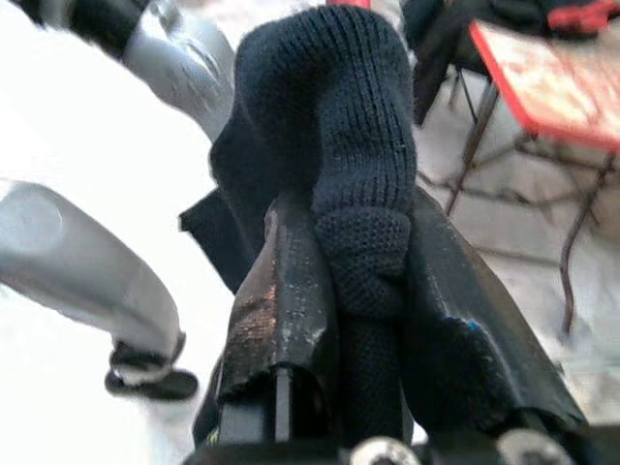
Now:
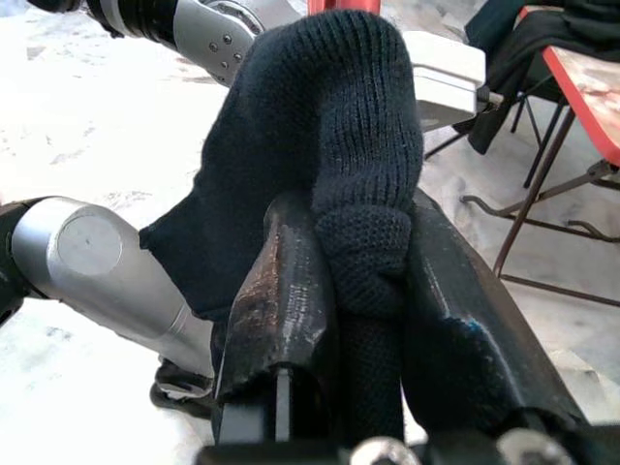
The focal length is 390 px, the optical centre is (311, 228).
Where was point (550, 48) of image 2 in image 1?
[476, 26]
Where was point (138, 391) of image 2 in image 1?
[90, 383]
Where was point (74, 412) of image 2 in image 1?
[20, 411]
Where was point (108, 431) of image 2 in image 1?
[61, 426]
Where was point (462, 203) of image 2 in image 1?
hidden
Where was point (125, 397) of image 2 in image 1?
[77, 390]
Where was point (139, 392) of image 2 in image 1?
[92, 384]
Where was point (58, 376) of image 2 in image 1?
out of view
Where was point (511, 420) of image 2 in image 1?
on the gripper
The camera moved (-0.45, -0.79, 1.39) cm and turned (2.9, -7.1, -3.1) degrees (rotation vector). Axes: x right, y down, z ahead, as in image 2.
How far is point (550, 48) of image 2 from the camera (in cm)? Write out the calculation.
In image 1: (476, 26)
Lens distortion: small
With the camera's turn undone = (476, 26) rotated by (-2.9, 7.1, 3.1) degrees = (542, 49)
Parallax in x = 542 - 550 = -8 px, too small to triangulate
Depth by eye ~ 63.8 cm
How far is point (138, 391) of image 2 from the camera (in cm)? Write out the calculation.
In image 1: (90, 383)
Lens distortion: small
With the camera's turn undone = (90, 383) rotated by (-2.9, 7.1, 3.1) degrees = (138, 386)
Parallax in y = 386 - 391 = -5 px, too small to triangulate
Depth by eye ~ 81.4 cm
